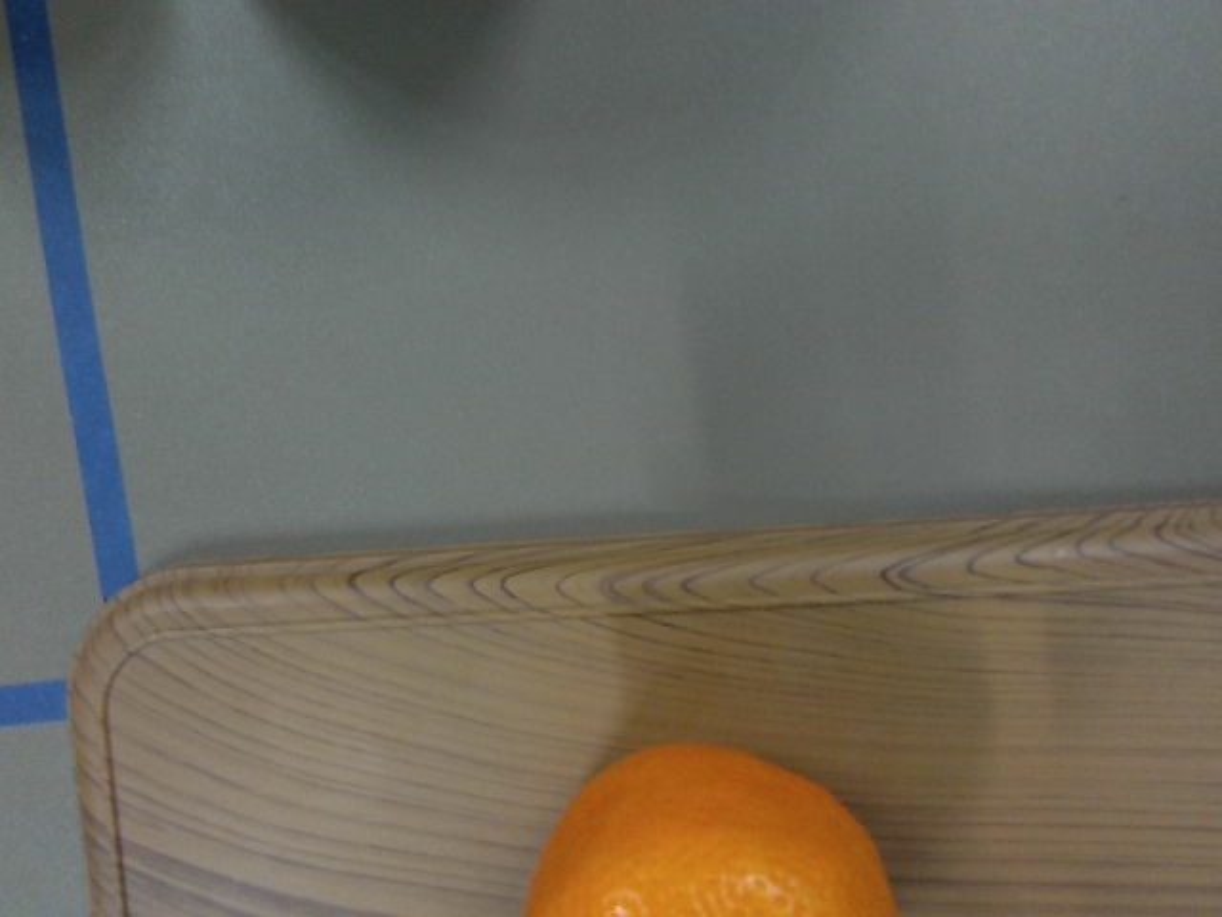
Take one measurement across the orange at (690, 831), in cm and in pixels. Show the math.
Physical size ~ 5.8 cm
Edge pixels: (554, 831), (865, 831)
Size in the image = 865 - 554 = 311 px
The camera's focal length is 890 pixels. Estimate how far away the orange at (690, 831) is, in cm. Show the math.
Distance = focal length * physical size / size in the image = 890 * 5.8 / 311 = 16.6 cm
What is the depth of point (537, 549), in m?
0.20
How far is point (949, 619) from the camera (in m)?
0.18
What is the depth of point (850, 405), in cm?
19.6
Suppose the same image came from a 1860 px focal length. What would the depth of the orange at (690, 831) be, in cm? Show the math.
Distance = focal length * physical size / size in the image = 1860 * 5.8 / 311 = 34.7 cm
